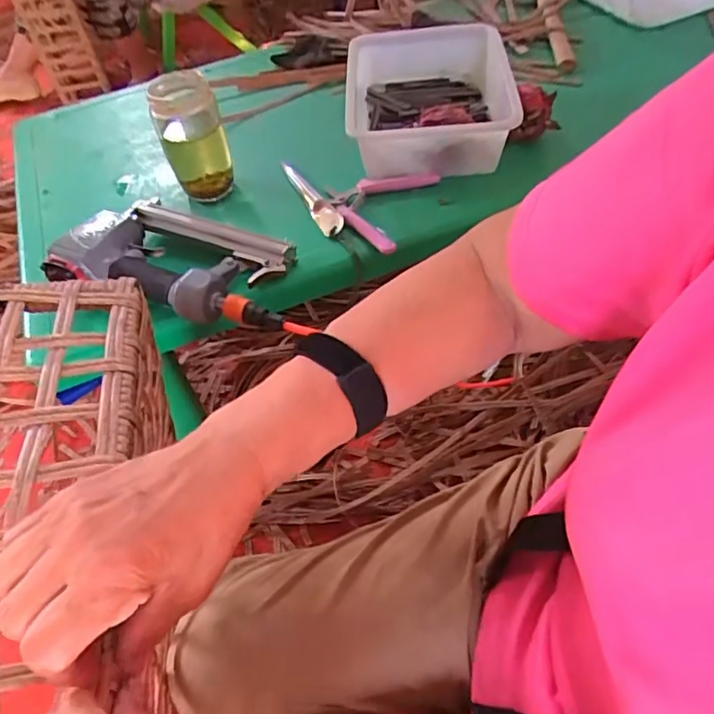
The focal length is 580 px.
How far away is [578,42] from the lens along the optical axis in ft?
3.391

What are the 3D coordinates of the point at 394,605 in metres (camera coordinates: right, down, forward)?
(0.027, 0.179, 0.410)

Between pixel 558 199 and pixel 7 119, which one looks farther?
pixel 7 119

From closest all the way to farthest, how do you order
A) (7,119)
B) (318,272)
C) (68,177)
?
(318,272), (68,177), (7,119)

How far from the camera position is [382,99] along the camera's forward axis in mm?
897

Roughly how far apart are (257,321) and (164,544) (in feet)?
1.162

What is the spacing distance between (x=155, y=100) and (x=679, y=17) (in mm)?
919

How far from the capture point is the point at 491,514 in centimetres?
45.0

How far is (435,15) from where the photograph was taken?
132.3 centimetres

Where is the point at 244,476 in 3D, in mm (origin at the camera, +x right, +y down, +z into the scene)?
(-56, 60, 284)

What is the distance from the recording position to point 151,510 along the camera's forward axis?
25.6cm

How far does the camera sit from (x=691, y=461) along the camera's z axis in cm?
24.0

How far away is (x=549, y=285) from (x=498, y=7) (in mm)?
1091

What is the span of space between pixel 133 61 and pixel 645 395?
8.145 feet

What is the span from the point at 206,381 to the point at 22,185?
52.9cm

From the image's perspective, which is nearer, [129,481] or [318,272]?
[129,481]

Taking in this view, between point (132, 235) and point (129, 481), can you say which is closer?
point (129, 481)

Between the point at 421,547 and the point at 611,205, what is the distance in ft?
0.919

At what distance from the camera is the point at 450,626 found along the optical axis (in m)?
0.416

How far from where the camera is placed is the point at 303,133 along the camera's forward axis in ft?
3.262

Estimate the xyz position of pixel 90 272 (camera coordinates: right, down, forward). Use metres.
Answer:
(-0.285, -0.091, 0.611)

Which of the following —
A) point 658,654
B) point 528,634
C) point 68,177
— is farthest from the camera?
point 68,177

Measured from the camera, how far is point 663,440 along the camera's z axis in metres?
0.255
